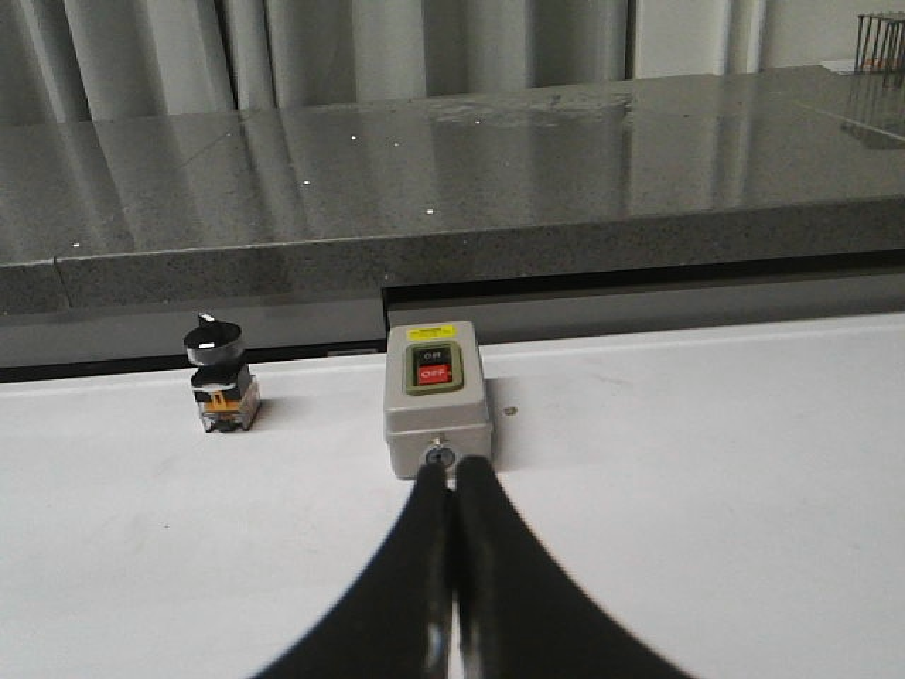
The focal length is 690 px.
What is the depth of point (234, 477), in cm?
41.1
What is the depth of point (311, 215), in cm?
54.2
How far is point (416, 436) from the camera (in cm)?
38.1
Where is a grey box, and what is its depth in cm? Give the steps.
Position in the image: (437, 395)
Endpoints: (383, 404), (487, 394)
Apparent size = sqrt((487 - 383)**2 + (404 - 394)**2) = 104 px
Actual size ~ 5.7 cm
Depth = focal length * actual size / apparent size = 690 * 5.7 / 104 = 37.8 cm
